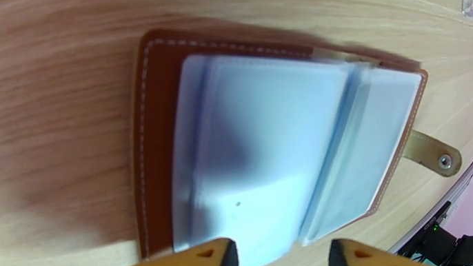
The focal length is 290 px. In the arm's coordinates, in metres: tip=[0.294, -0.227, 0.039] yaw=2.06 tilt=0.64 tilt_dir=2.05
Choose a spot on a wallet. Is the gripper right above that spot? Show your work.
Wallet: pixel (269, 145)
Spot straight below the gripper: (253, 216)
Offset right in the picture ≈ 0.008 m
Offset up in the picture ≈ 0.030 m
Picture right, in the arm's axes = (cos(yaw), sin(yaw)) = (cos(2.06), sin(2.06)) = (-0.470, 0.883)
Picture up, in the arm's axes = (-sin(yaw), cos(yaw)) = (-0.883, -0.470)
Move = offset right × picture right + offset up × picture up = 0.008 × (-0.470, 0.883) + 0.030 × (-0.883, -0.470) = (-0.030, -0.007) m
Goal = tip + move = (0.294, -0.227) + (-0.030, -0.007) = (0.264, -0.234) m
Distance to move = √((-0.030)² + (-0.007)²) = 0.031 m
Lined up (within 0.02 m)? 0.031 ≥ 0.02, so no
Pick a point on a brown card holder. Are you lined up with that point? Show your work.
Brown card holder: pixel (163, 50)
Spot straight below the gripper: (253, 216)
Offset right in the picture ≈ -0.020 m
Offset up in the picture ≈ 0.066 m
Picture right, in the arm's axes = (cos(yaw), sin(yaw)) = (cos(2.06), sin(2.06)) = (-0.470, 0.883)
Picture up, in the arm's axes = (-sin(yaw), cos(yaw)) = (-0.883, -0.470)
Move = offset right × picture right + offset up × picture up = -0.020 × (-0.470, 0.883) + 0.066 × (-0.883, -0.470) = (-0.049, -0.049) m
Goal = tip + move = (0.294, -0.227) + (-0.049, -0.049) = (0.245, -0.276) m
Distance to move = √((-0.049)² + (-0.049)²) = 0.069 m
Lined up (within 0.02 m)? 0.069 ≥ 0.02, so no
